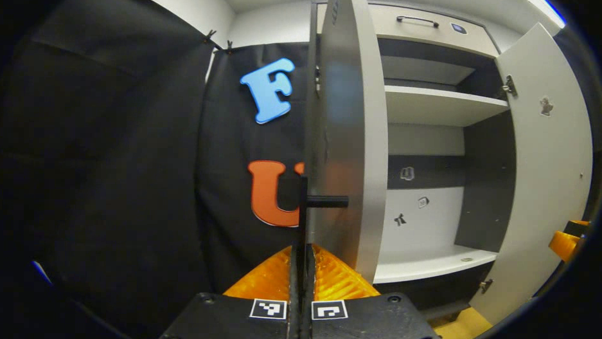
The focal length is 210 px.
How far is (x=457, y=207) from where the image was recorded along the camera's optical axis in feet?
1.71

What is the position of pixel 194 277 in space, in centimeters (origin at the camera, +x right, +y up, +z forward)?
(-47.0, -54.6, 69.8)

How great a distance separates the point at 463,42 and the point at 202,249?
1.21m

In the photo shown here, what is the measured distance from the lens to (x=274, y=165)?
2.532 feet

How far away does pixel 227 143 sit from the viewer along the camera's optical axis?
789mm

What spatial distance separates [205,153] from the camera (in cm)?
78.5

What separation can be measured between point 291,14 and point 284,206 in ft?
4.79

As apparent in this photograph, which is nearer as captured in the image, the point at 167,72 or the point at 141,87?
the point at 141,87

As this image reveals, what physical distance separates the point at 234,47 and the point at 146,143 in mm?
721

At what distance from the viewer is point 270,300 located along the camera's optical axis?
0.07 meters

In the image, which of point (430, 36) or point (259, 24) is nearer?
point (430, 36)

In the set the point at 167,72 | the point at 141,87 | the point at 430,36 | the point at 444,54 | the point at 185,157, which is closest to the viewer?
the point at 430,36

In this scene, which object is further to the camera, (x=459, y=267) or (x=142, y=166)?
(x=142, y=166)

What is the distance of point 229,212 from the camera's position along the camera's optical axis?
773mm

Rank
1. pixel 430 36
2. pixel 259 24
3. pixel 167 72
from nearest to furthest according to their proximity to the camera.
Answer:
pixel 430 36
pixel 167 72
pixel 259 24

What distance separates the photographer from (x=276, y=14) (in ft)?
3.63

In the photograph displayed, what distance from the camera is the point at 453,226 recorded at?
522 mm

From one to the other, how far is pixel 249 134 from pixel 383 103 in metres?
0.74

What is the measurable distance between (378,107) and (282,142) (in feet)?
2.24

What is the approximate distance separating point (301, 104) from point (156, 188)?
2.148ft

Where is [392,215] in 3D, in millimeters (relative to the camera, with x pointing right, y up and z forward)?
(273, -161, 564)

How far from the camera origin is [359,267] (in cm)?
11.6

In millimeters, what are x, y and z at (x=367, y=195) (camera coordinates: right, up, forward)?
(39, -18, 115)
